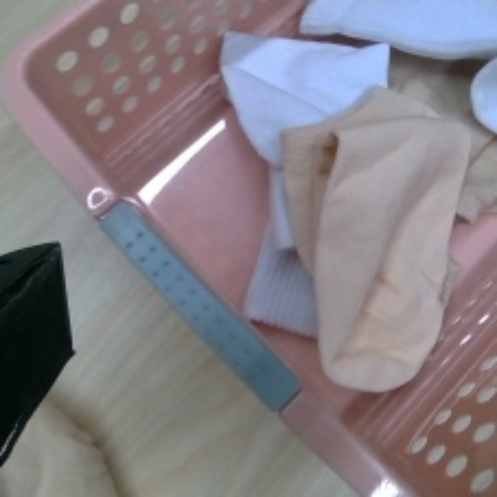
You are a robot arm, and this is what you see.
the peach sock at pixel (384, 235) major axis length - 13cm
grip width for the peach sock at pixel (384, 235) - 7cm
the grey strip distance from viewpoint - 14cm
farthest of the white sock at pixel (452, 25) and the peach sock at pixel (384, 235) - the white sock
